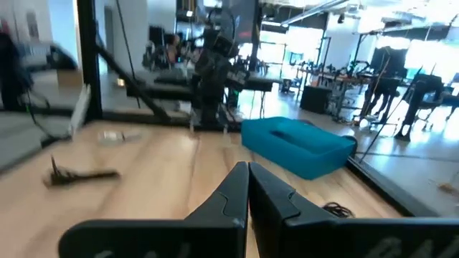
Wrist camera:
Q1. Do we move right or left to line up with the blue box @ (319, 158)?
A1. right

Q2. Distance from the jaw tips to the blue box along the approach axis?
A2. 35.2 cm

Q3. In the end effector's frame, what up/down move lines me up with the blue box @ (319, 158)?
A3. down: 17.6 cm

